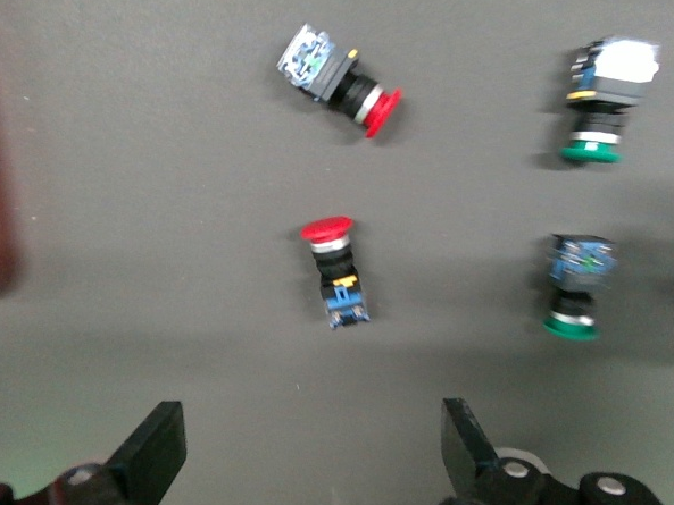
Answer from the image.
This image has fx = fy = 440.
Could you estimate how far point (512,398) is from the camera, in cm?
38.3 centimetres
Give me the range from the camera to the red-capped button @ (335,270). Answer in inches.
12.4 inches
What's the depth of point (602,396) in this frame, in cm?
38.5 centimetres
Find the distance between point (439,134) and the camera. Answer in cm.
32.5 centimetres
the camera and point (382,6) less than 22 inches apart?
yep
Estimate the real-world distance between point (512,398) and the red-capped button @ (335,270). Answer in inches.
8.1 inches
